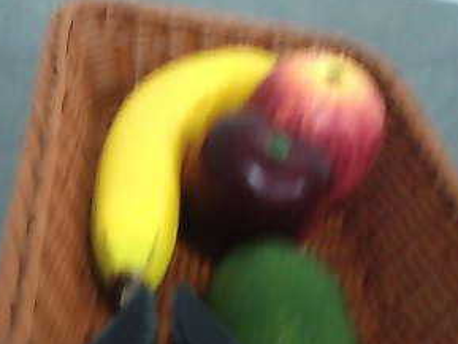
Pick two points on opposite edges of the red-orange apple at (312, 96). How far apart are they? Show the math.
Physical size ≈ 6.9 cm
Edges: (279, 59), (373, 164)
Apparent size = √((373 − 279)² + (164 − 59)²) = 141 px
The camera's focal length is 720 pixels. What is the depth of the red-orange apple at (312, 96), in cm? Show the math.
Distance from the camera = focal length × physical size / apparent size = 720 × 6.9 / 141 = 35.2 cm
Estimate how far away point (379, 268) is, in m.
0.328
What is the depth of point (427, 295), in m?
0.298
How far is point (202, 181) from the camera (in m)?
0.301
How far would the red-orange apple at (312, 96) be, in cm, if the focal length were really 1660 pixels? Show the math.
Distance from the camera = focal length × physical size / apparent size = 1660 × 6.9 / 141 = 81.2 cm
